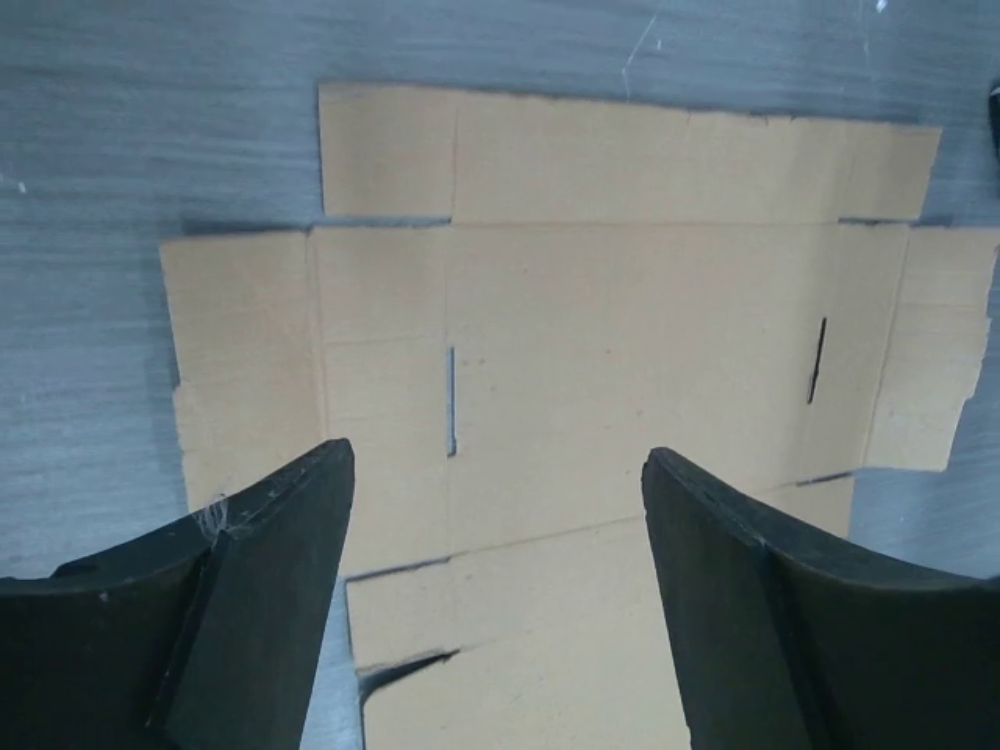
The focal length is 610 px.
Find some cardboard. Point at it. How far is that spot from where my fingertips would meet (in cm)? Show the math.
Where the fingertips would meet: at (492, 447), depth ≈ 14.9 cm
Cardboard: at (471, 157), depth ≈ 28.6 cm
Forward = object depth - fingertip depth = 28.6 - 14.9 = 13.7 cm
Right of the fingertips ≈ -1.2 cm
Down from the fingertips ≈ -12.0 cm
Total distance = √(forward² + right² + down²) = √(13.7² + (-1.2)² + (-12.0)²) = 18.3 cm
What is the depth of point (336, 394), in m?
0.29
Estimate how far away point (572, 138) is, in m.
0.30
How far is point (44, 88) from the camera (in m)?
0.22
